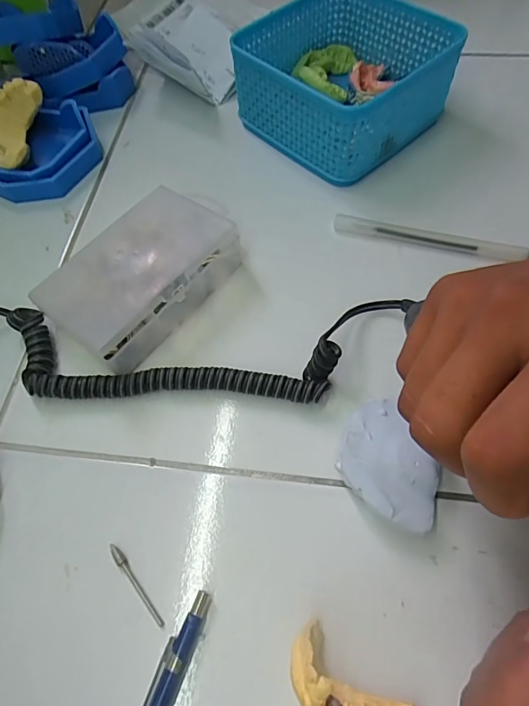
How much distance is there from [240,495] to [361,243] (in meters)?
0.187

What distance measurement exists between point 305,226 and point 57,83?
0.807 feet

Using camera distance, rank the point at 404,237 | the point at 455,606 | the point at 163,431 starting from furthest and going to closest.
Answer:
the point at 404,237
the point at 163,431
the point at 455,606

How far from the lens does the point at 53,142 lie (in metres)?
0.363

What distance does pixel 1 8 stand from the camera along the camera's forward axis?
1.253 feet

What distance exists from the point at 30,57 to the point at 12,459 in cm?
32.2

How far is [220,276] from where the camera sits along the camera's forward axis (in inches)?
11.81

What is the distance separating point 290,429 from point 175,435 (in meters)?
0.066

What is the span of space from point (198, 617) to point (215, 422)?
0.316ft

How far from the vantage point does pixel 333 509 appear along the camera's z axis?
0.759 ft

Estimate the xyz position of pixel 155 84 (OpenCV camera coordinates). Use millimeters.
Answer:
(-100, -246, 407)

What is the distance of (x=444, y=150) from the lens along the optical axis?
1.171ft

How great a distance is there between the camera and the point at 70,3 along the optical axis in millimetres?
374

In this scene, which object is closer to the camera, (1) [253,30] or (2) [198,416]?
(2) [198,416]

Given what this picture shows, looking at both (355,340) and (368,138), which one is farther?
(368,138)

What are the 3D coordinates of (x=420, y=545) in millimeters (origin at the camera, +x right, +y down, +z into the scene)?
(77, 96, 221)

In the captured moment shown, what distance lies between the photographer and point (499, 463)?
127 mm

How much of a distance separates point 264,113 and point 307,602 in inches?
13.01

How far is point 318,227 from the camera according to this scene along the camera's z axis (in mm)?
323

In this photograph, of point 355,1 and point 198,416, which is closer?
point 198,416

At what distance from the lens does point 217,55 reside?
38.6 centimetres

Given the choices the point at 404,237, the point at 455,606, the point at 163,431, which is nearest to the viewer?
the point at 455,606

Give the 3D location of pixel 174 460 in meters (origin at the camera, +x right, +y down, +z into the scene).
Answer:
(-0.050, 0.060, 0.248)
